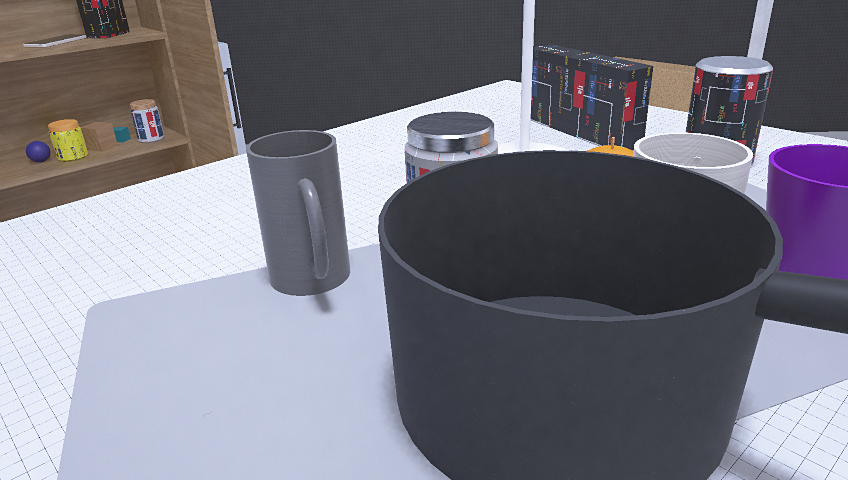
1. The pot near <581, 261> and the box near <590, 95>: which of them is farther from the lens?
box
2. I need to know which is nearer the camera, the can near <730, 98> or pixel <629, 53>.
can near <730, 98>
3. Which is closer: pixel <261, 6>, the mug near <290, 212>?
mug near <290, 212>
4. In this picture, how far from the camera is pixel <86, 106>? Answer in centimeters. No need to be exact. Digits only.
176
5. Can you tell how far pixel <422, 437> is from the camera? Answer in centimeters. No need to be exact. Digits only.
33
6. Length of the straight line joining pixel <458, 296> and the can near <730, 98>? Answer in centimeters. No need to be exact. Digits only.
51
